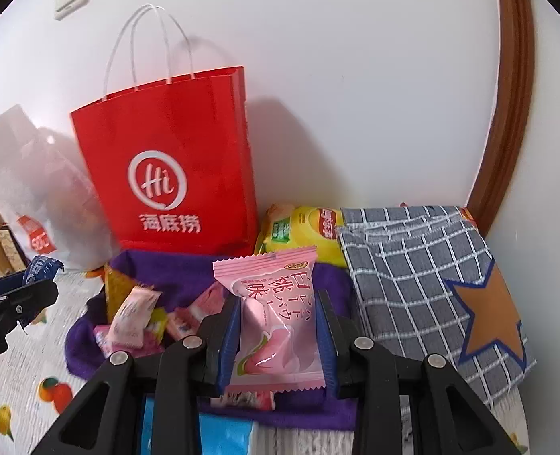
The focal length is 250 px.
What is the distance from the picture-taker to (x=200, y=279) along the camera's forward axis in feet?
1.12

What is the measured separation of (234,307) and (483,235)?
1.889 ft

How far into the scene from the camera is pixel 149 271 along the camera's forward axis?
34.7cm

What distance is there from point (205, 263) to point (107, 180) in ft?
0.61

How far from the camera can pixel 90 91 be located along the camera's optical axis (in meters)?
0.29

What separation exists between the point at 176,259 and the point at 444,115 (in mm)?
506

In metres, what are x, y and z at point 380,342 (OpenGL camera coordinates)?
(0.104, -0.118, -0.220)

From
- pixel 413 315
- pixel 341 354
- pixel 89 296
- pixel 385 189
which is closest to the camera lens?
pixel 341 354

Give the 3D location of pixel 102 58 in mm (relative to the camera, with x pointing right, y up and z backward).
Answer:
(-292, 284, -255)

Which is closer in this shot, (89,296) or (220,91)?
(220,91)

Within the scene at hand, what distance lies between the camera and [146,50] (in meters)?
0.27

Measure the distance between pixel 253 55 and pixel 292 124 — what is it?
4.90 inches

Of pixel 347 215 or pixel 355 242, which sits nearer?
pixel 355 242

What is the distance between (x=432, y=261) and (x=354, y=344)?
321 millimetres

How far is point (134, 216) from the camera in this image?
12.27 inches

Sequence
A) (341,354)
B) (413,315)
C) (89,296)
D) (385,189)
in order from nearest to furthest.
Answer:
(341,354) < (413,315) < (89,296) < (385,189)

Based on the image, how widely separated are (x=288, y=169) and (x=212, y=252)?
0.18 metres

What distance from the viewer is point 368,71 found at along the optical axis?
0.30 m

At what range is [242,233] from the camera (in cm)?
32.2

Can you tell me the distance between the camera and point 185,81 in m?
0.20

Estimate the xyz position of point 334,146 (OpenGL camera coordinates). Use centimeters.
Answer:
(8.8, 13.1, -37.9)

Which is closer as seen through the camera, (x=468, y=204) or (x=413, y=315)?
(x=413, y=315)

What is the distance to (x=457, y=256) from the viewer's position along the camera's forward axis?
12.17 inches
